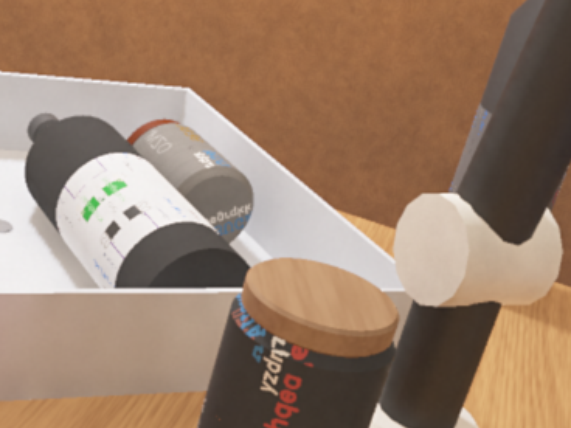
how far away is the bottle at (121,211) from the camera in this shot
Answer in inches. 32.7in
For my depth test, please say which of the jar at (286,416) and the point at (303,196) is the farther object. The point at (303,196)
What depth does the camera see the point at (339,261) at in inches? 37.1in
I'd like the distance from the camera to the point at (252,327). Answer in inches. 23.3in
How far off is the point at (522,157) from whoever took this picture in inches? 26.7in
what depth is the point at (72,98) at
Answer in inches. 43.2in
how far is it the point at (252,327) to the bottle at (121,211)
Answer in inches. 10.3in
